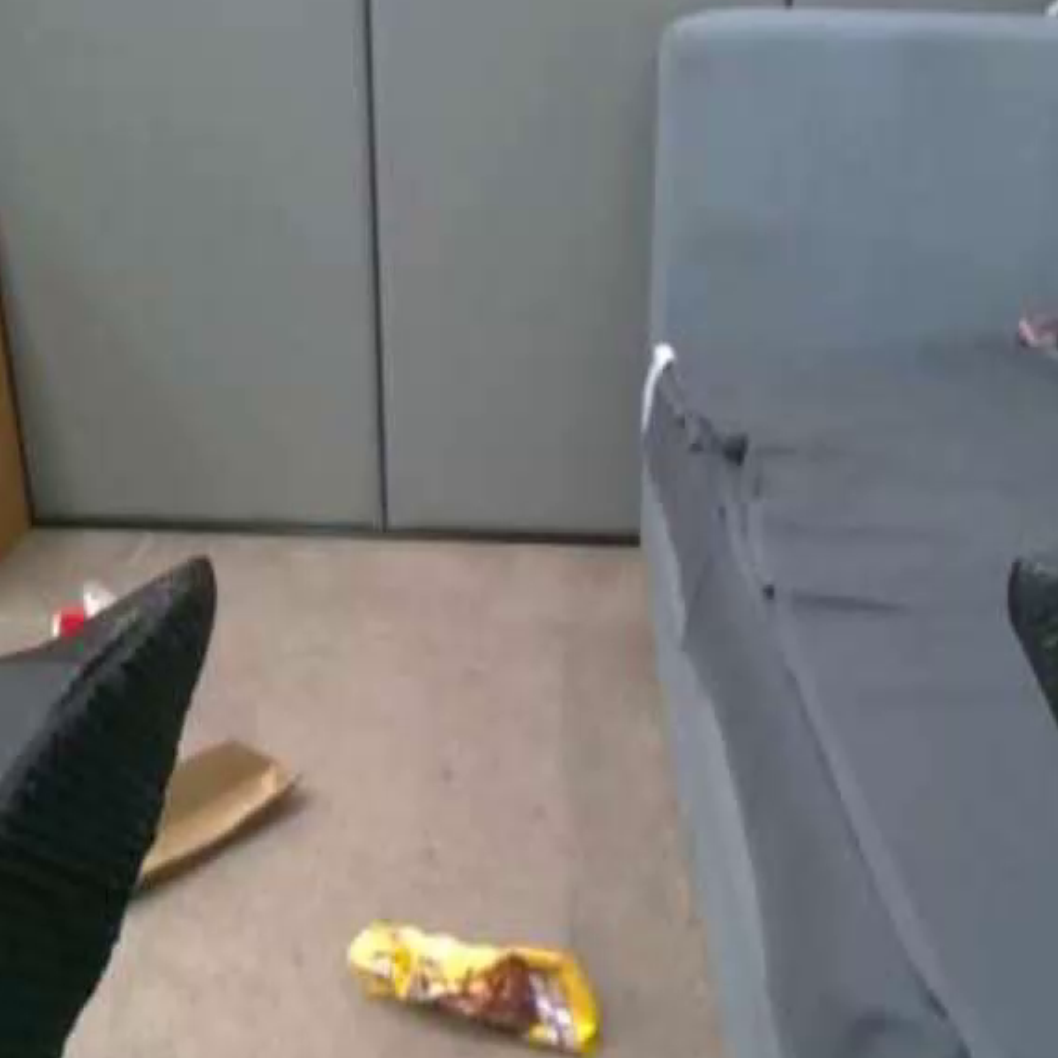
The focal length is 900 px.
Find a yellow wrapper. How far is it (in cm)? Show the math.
Pixel: (474, 986)
Edge pixels: (348, 956), (598, 1010)
Size in the image = sqrt((598 - 348)**2 + (1010 - 956)**2) = 256 px
Actual size ~ 20.3 cm
Distance = focal length * actual size / size in the image = 900 * 20.3 / 256 = 71.4 cm
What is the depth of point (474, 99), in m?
1.29
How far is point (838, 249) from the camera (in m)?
1.13
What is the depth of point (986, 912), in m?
0.32
